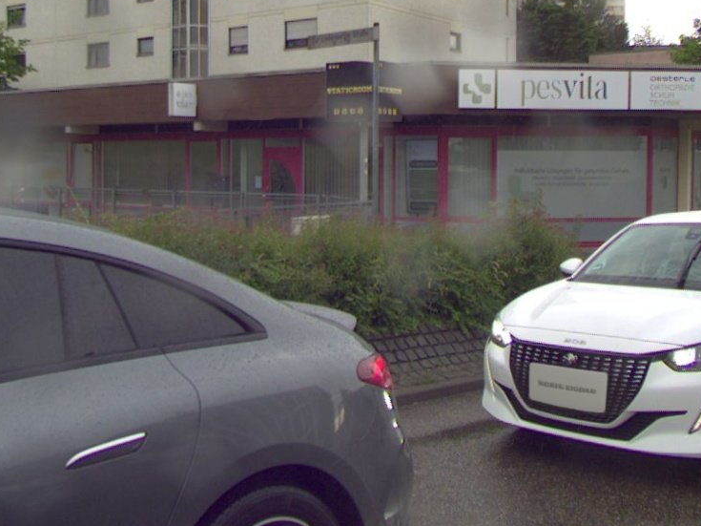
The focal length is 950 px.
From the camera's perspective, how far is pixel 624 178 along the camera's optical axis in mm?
22642

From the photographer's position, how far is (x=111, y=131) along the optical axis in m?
27.5

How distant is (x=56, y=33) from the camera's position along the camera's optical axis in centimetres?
5103

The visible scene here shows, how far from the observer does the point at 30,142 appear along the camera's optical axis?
29.8 m

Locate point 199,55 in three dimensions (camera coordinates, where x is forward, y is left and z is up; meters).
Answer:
(44.96, 7.31, 9.64)

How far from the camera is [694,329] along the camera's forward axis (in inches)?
207

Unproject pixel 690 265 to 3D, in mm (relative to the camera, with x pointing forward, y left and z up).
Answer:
(7039, -2393, -4)

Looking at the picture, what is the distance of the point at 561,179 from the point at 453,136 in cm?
269

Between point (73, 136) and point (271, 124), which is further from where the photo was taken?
point (73, 136)

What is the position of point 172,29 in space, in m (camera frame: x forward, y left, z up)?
(45.81, 8.88, 11.17)

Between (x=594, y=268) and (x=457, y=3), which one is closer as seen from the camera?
(x=594, y=268)

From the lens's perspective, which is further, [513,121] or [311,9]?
[311,9]

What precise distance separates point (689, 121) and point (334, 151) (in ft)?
29.3

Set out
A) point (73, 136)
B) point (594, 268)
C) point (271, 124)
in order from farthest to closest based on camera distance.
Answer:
point (73, 136) → point (271, 124) → point (594, 268)

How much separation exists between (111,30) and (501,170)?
3269 cm

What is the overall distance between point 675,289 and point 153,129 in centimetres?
2241

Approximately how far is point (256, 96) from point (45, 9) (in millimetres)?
33735

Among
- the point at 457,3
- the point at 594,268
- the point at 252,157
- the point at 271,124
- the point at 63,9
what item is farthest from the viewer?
the point at 63,9

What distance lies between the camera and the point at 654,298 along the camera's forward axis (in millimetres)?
5702

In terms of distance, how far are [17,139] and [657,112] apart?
1943cm

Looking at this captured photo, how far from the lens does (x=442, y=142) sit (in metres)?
21.6

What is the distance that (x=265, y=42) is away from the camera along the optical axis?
43140 mm

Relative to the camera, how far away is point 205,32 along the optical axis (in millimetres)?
46766
